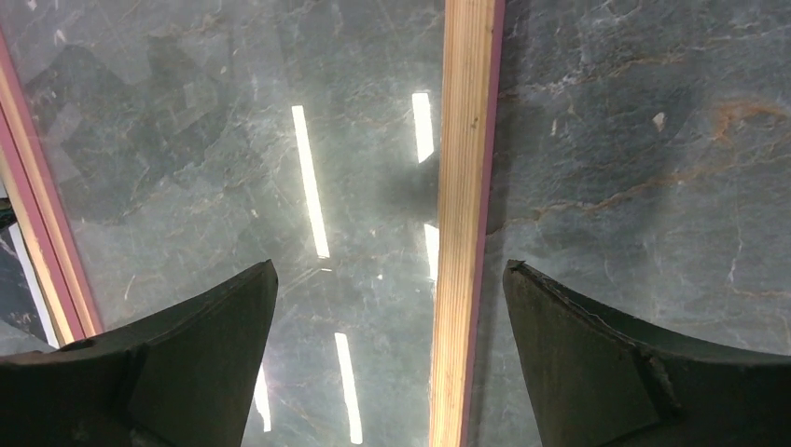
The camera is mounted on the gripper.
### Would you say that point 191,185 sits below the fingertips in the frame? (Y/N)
N.

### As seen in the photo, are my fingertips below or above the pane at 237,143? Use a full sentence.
The fingertips appear below the pane at 237,143 in the photo.

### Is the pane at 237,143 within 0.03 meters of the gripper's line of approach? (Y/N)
N

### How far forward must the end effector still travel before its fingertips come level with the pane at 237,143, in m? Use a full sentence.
In the gripper's forward direction, the gap from the tips to the pane at 237,143 measures 0.085 meters.

